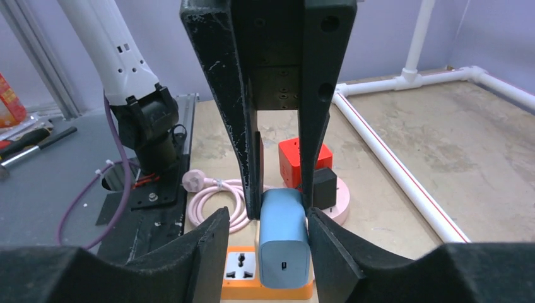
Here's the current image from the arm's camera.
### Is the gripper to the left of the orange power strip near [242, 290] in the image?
no

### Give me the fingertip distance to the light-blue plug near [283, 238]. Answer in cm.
2.0 centimeters from the fingertips.

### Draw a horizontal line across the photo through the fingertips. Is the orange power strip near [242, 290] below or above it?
The orange power strip near [242, 290] appears below the fingertips in the photo.

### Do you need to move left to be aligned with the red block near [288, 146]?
no

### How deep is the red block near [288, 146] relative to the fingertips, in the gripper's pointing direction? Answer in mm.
188 millimeters.

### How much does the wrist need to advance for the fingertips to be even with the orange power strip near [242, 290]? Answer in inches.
Close to 0.5 inches.

